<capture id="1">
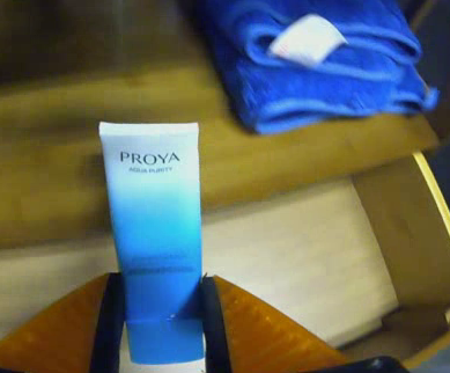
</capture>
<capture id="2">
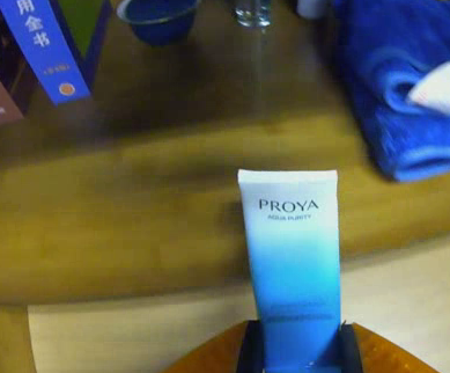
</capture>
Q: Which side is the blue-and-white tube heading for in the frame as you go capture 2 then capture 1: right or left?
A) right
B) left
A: B
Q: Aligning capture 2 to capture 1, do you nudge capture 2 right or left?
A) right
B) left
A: B
